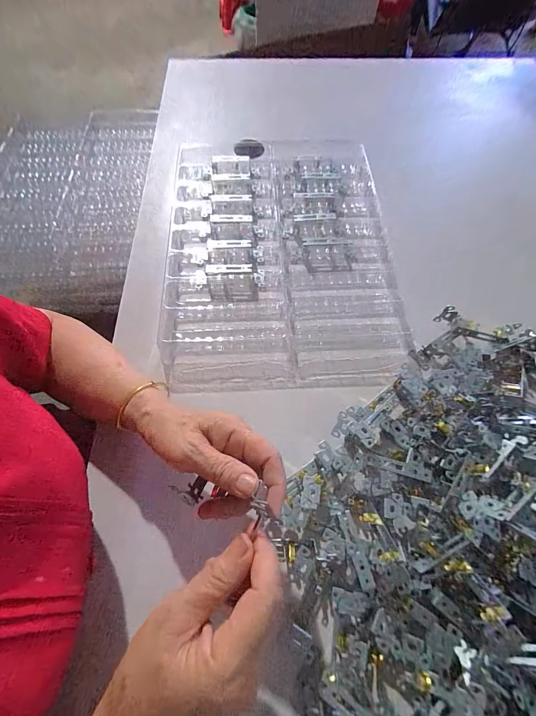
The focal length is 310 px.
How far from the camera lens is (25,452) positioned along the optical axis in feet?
0.76

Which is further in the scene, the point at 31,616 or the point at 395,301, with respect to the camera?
the point at 395,301

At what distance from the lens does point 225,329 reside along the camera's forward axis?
1.453 ft

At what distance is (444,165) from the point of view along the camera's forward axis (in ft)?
3.10

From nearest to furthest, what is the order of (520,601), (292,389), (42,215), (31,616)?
(31,616), (520,601), (292,389), (42,215)

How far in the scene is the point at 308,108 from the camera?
94.2 cm

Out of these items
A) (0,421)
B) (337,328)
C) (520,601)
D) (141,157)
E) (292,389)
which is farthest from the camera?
(141,157)

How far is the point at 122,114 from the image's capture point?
0.81 m

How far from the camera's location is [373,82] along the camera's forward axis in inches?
34.50

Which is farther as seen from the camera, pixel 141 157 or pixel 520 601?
pixel 141 157

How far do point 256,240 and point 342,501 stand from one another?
416 millimetres

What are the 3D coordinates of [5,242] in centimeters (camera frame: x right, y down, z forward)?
(-51.7, -22.5, 62.1)

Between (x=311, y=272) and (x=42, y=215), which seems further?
(x=42, y=215)

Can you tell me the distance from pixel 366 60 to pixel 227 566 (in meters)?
1.16

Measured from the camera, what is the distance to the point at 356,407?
368 mm

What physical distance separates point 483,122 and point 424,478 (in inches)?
37.07

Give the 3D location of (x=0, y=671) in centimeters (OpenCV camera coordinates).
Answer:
(-15.2, 17.9, 16.5)

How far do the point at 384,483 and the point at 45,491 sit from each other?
313 mm

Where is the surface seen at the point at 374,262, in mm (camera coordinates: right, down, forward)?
(171, -150, 506)

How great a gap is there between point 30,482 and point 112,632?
0.18m

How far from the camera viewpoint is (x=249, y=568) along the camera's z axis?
197 mm

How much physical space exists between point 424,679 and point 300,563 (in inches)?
5.23

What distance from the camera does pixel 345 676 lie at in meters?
0.25
